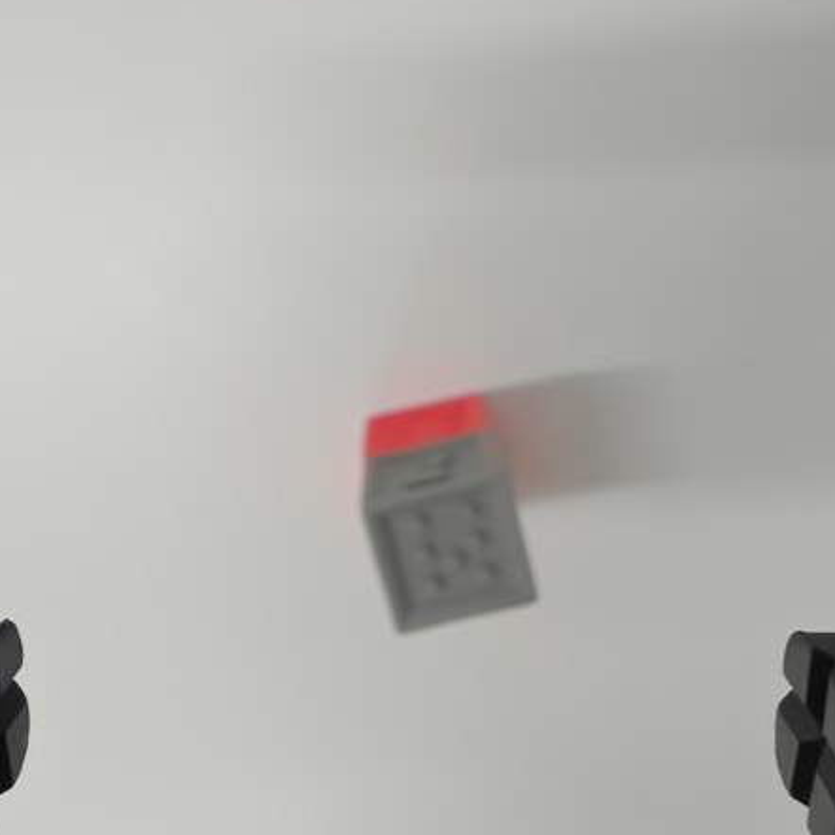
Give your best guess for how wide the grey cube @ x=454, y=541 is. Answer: 0.052 metres.
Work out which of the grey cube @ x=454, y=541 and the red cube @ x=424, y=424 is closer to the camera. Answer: The grey cube.
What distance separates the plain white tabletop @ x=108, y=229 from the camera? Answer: 0.420 metres.
